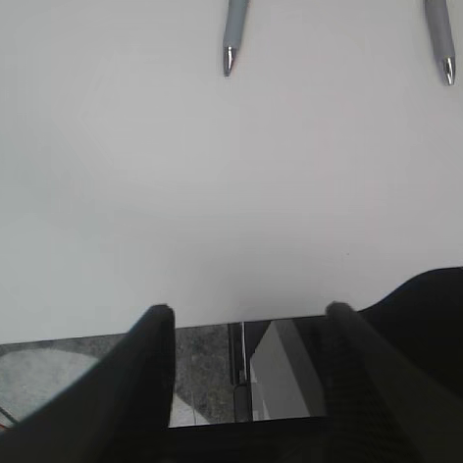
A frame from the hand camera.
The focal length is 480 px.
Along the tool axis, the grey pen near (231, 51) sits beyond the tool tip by 0.213 m.
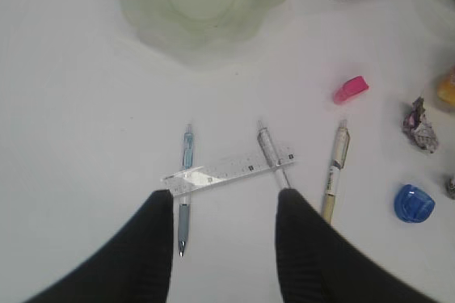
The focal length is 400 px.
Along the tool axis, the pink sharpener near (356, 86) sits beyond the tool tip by 0.350 m.
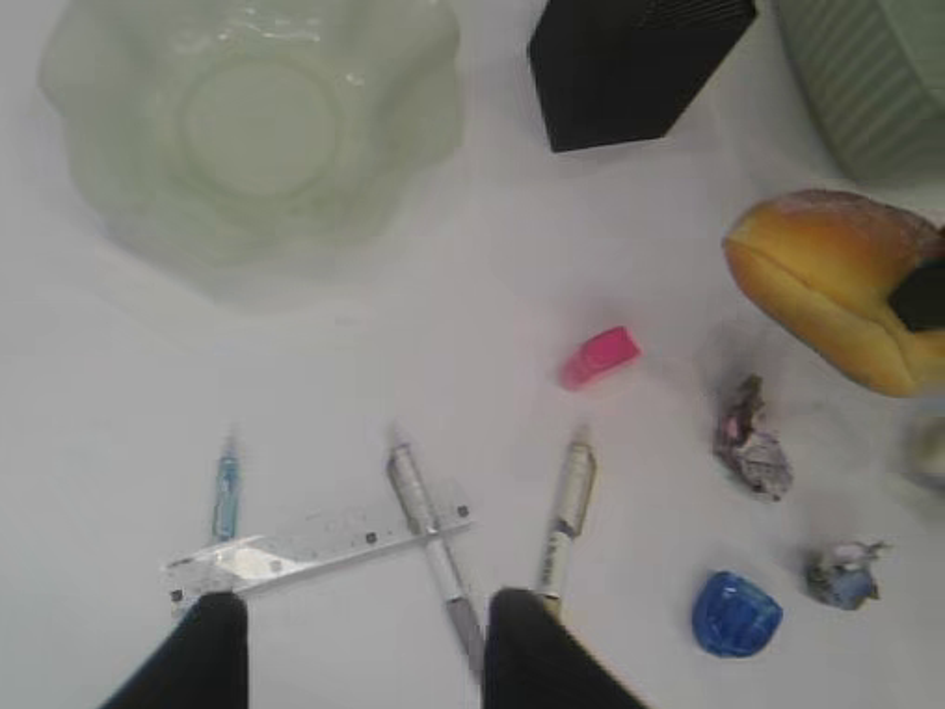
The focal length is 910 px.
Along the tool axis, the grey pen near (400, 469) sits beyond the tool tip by 0.333 m.
